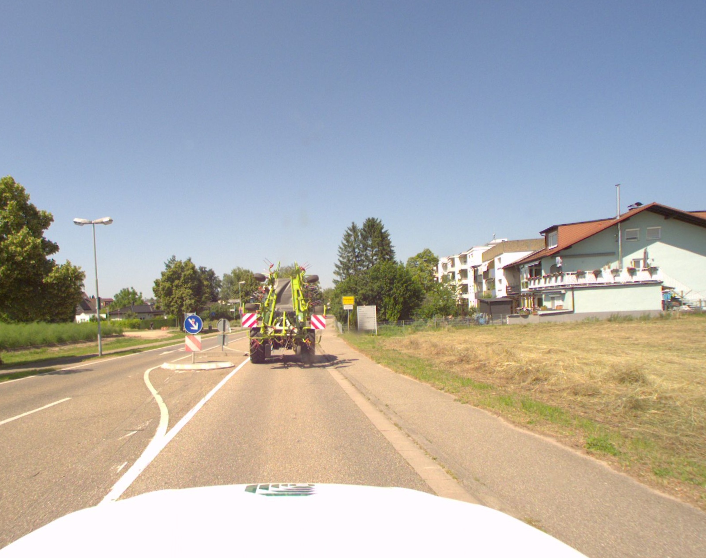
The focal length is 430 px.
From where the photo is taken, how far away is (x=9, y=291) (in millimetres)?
16398

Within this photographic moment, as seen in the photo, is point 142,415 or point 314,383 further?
point 314,383

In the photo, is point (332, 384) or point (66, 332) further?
point (66, 332)

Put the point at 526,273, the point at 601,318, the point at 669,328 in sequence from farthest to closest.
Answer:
the point at 526,273 > the point at 601,318 > the point at 669,328

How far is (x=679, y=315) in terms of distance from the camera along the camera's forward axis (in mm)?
35053

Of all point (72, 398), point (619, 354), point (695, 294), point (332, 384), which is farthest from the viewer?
point (695, 294)

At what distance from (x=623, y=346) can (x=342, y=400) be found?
1736 cm

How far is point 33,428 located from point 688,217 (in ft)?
156

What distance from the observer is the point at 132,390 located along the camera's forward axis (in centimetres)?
881

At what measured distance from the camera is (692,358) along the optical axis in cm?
1699

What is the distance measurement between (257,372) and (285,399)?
184 inches

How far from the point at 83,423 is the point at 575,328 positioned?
104 feet

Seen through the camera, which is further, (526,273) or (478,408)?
(526,273)

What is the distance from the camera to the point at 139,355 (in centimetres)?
1867

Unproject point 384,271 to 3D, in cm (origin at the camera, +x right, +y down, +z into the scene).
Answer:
(241, -53, 4012)

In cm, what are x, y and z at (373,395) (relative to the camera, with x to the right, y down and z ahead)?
(34, 230, 864)

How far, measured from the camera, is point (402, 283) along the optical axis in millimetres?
40416

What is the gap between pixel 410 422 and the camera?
630 cm

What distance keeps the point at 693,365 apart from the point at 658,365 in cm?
80

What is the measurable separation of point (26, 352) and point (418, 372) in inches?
1100

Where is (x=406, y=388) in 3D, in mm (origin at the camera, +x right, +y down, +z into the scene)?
(1029, 2262, 9078)

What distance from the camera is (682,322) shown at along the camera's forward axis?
3100cm

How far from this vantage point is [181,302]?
52767mm
